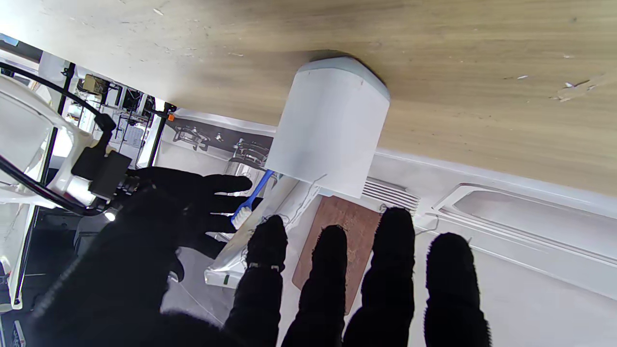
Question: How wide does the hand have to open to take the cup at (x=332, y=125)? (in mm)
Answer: Approximately 94 mm.

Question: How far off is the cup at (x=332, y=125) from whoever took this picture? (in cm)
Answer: Approximately 22.4 cm.

